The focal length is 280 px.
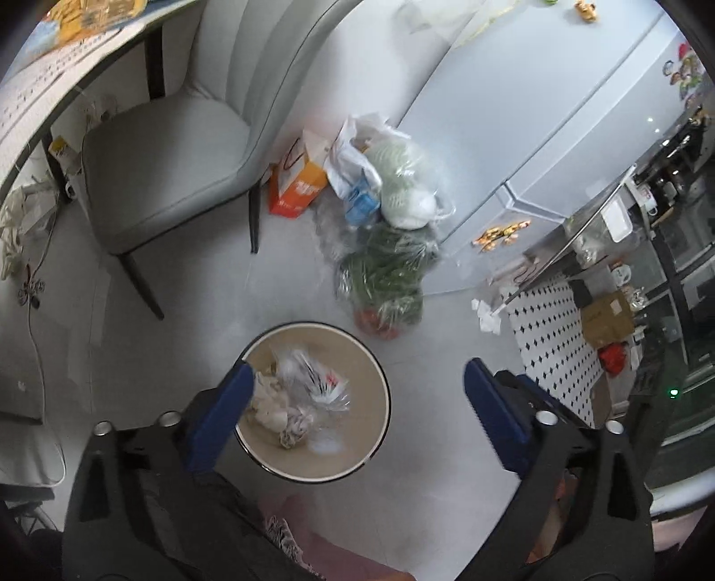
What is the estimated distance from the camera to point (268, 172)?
0.970 m

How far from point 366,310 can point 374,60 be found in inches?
31.81

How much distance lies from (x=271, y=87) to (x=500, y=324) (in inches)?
53.25

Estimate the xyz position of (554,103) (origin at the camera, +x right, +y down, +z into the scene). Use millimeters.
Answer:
(439, -407, 388)

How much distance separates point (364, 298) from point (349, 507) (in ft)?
2.219

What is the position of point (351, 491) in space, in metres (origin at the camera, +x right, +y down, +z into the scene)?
(-0.018, 0.635, 0.678)

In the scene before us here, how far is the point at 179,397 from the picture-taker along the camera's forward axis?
0.608 metres

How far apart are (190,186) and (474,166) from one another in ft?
2.205

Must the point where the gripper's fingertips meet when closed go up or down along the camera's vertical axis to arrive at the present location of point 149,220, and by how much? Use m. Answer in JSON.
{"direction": "up", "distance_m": 0.145}

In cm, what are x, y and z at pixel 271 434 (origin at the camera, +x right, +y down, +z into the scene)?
(-17.8, 30.9, 49.6)

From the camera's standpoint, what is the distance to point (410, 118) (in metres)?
0.824

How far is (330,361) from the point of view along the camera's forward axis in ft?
1.559

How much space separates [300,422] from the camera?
53.0 centimetres

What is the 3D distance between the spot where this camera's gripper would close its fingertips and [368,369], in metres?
0.322

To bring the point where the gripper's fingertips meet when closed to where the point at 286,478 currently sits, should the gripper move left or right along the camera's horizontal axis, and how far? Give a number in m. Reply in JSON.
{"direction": "left", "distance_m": 0.094}

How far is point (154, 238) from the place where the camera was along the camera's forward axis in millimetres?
394

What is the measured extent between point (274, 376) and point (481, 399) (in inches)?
21.25

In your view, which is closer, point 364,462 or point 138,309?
point 364,462

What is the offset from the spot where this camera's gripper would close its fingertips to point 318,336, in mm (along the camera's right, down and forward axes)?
(-61, 45, 301)

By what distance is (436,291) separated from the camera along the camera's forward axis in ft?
3.494

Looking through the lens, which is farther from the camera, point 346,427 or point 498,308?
point 498,308

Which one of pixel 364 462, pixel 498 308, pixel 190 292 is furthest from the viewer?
pixel 498 308

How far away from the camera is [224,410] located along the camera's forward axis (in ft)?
0.273

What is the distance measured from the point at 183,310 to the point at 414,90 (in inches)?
41.57

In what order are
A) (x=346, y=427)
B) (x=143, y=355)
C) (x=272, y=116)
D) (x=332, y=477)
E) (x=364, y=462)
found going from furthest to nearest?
(x=143, y=355) → (x=346, y=427) → (x=272, y=116) → (x=364, y=462) → (x=332, y=477)

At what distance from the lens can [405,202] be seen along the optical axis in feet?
2.233

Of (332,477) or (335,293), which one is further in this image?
(335,293)
